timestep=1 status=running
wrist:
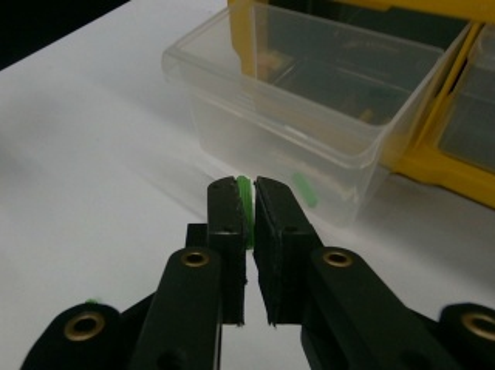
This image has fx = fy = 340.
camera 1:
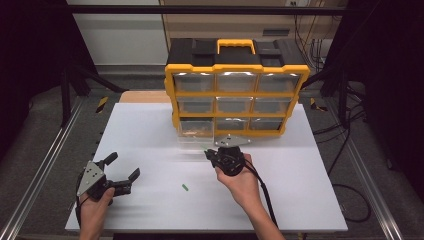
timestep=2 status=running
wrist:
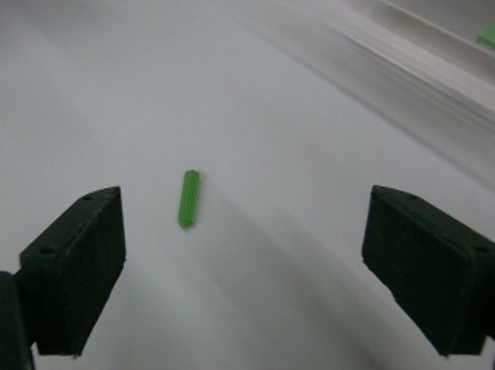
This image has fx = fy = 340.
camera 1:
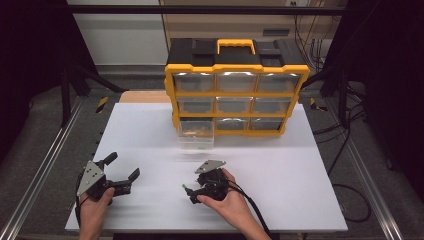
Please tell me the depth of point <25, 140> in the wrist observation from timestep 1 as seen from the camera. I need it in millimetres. 291
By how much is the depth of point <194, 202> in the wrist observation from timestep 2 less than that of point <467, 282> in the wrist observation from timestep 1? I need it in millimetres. 48
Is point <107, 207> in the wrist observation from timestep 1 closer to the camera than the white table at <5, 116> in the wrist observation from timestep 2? No
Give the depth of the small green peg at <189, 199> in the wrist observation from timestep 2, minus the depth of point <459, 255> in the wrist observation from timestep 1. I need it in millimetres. -59
